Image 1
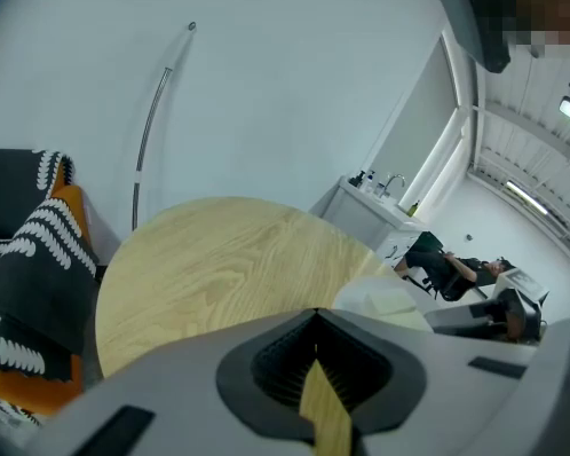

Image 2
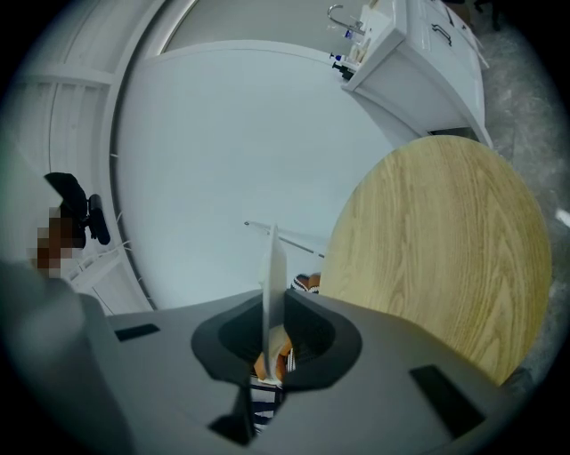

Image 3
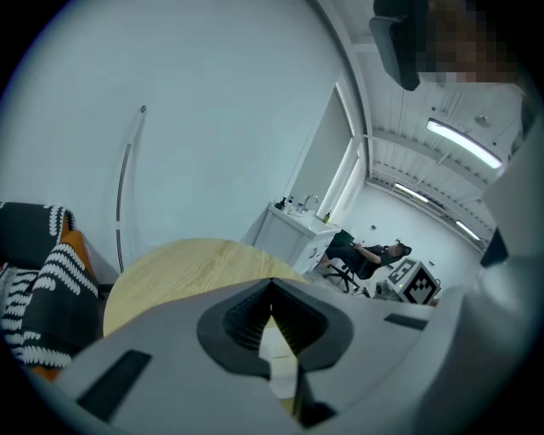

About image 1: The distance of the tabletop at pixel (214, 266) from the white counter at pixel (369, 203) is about 30 inches.
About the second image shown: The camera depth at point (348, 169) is 25 inches.
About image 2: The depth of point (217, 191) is 28 inches.
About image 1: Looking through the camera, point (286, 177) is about 31 inches away.
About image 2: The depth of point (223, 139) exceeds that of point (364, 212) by 12 inches.
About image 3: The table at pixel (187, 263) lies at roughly 11 inches from the camera.
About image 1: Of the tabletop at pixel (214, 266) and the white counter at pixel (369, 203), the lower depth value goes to the tabletop.
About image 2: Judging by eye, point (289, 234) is 31 inches from the camera.
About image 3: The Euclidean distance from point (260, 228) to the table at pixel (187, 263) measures 32 inches.
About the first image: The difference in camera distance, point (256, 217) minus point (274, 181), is -16 inches.
